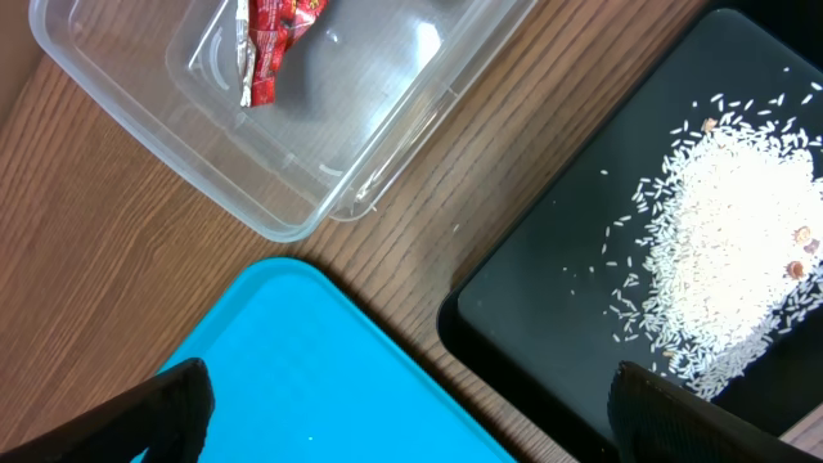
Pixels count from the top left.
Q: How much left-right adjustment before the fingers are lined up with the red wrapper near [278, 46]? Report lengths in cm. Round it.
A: Left by 8 centimetres
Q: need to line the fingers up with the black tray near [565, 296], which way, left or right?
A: Right
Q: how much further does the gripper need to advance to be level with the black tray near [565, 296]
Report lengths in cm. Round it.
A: 16 centimetres
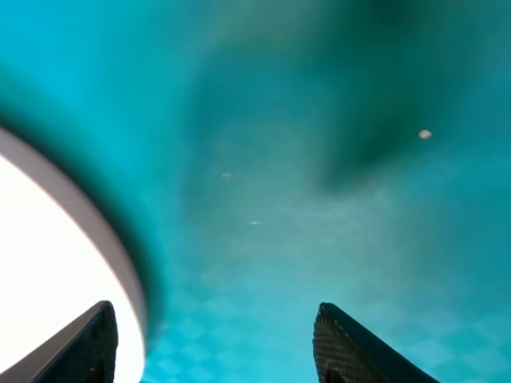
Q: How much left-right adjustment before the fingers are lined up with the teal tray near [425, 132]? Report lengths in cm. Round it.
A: Right by 6 centimetres
